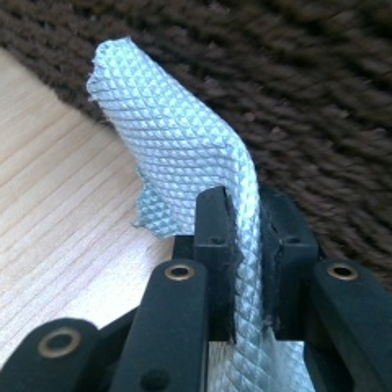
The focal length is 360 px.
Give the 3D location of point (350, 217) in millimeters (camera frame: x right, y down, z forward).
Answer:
(54, 8, 122)

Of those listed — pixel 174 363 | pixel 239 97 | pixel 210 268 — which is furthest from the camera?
pixel 239 97

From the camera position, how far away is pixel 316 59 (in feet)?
0.302

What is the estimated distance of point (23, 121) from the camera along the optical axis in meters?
0.182

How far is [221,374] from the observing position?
0.081 m

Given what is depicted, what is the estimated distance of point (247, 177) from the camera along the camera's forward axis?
3.70 inches

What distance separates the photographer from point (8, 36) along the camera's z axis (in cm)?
18.6

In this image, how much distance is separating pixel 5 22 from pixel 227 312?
18.2 cm

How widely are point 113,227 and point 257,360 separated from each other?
96 millimetres

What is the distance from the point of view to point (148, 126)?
0.351ft

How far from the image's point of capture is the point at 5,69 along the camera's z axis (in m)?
0.197

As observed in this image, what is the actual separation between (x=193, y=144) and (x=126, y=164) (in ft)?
0.260

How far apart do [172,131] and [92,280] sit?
3.08 inches

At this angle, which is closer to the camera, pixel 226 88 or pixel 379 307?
pixel 379 307

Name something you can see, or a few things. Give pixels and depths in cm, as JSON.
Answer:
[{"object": "pale blue cloth", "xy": [185, 148], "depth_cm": 10.3}]

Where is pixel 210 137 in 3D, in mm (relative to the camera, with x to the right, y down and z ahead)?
(4, -16, 98)

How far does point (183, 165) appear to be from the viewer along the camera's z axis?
109mm

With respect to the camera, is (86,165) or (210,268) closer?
(210,268)
